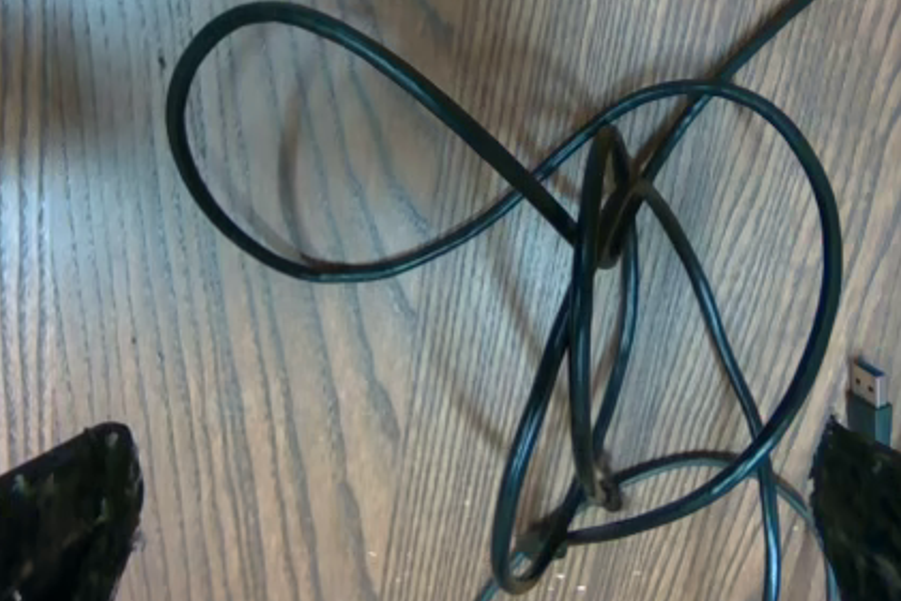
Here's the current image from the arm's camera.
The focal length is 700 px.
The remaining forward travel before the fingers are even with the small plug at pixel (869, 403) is 0.13 meters.
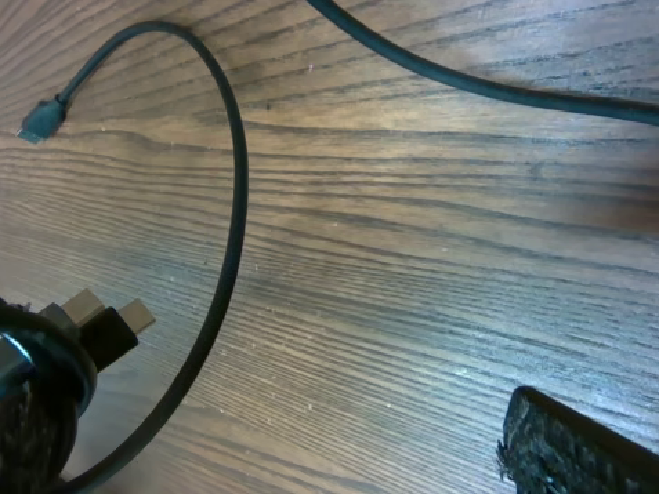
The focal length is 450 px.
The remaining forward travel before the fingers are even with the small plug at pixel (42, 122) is 0.20 meters.
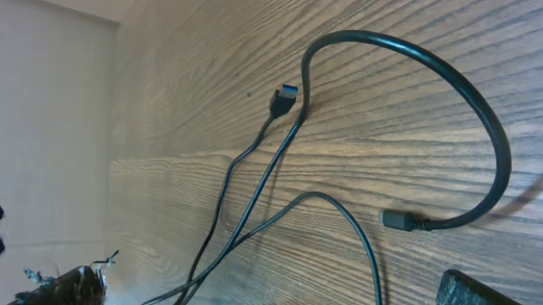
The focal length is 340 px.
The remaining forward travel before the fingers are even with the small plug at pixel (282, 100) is 0.18 meters.
